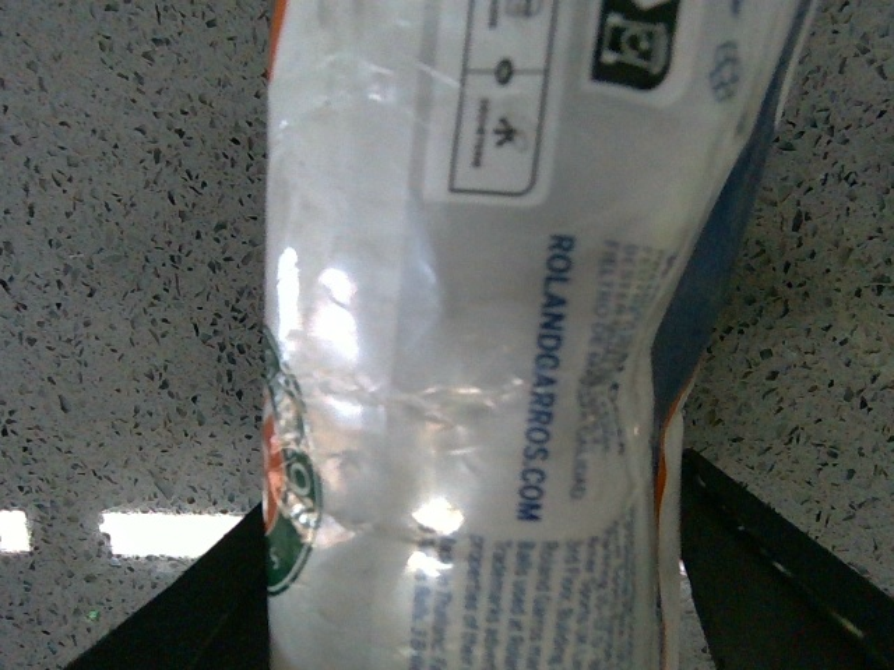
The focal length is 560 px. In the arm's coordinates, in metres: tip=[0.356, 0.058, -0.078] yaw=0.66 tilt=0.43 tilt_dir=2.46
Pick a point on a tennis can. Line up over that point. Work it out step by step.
Tennis can: pixel (461, 349)
Going straight down, the gripper lands at: (491, 466)
Error right in the image ~ -0.003 m
Error up in the image ~ 0.025 m
Image right, in the arm's axes = (cos(yaw), sin(yaw)) = (cos(0.66), sin(0.66)) = (0.790, 0.613)
Image up, in the arm's axes = (-sin(yaw), cos(yaw)) = (-0.613, 0.790)
Move = error right * image right + error up * image up = -0.003 * (0.790, 0.613) + 0.025 * (-0.613, 0.790) = (-0.018, 0.018) m
Target = tip + move = (0.356, 0.058) + (-0.018, 0.018) = (0.338, 0.076) m
Distance to move = sqrt((-0.018)**2 + 0.018**2) = 0.025 m
Lined up to begin with (within 0.02 m)? 0.025 >= 0.02, so no
